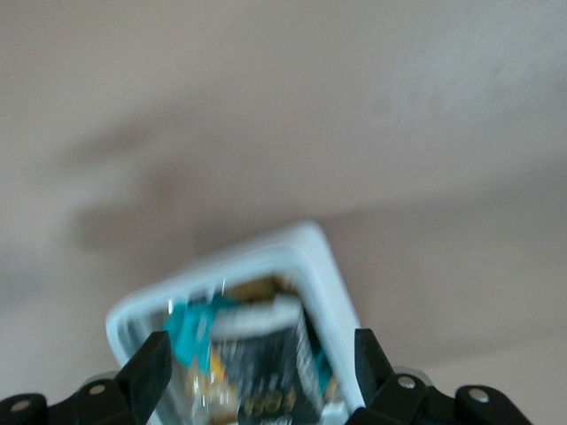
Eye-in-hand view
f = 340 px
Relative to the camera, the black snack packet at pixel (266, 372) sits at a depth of 235 millimeters.
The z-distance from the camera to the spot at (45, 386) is 415 millimeters.
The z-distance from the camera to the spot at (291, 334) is 233 millimeters.
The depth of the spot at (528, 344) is 296 millimeters.
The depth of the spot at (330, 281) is 273 millimeters.
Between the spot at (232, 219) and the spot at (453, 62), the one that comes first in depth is the spot at (453, 62).
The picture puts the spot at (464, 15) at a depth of 263 millimeters.
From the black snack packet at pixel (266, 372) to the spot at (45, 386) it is 348 millimeters.
